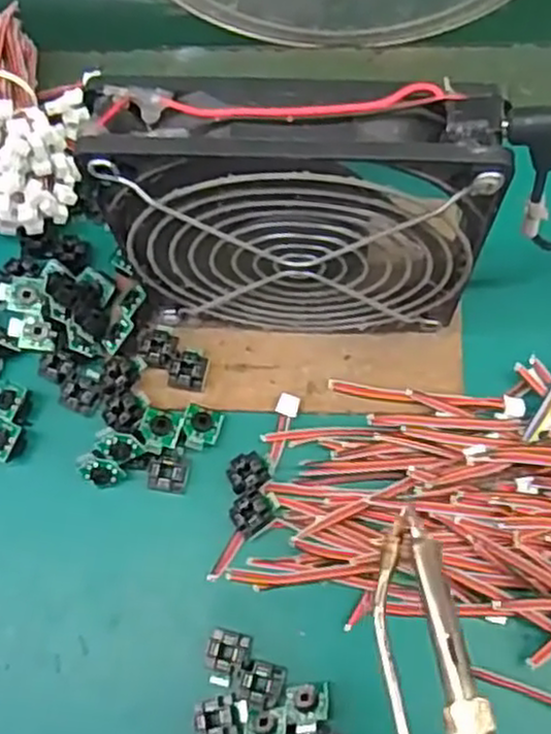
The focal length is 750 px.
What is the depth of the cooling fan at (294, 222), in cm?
25.6
